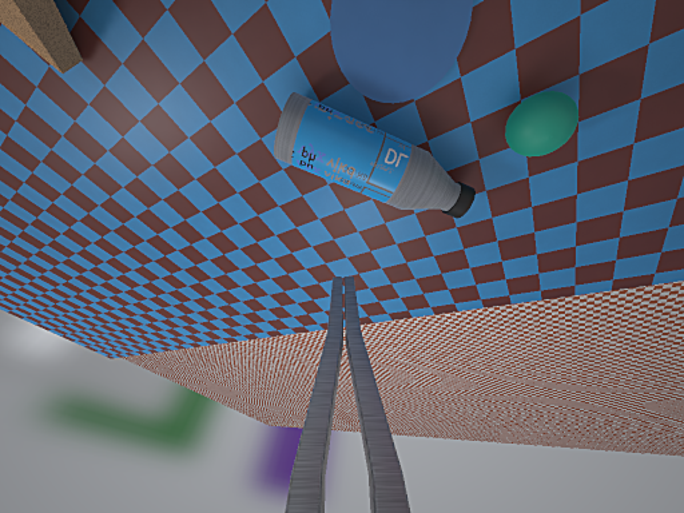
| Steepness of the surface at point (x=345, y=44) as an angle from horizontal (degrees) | 0 degrees |
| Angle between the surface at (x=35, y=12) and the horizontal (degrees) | 90 degrees |
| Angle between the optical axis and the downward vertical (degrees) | 47 degrees |
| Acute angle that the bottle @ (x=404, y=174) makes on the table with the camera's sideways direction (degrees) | 19 degrees |
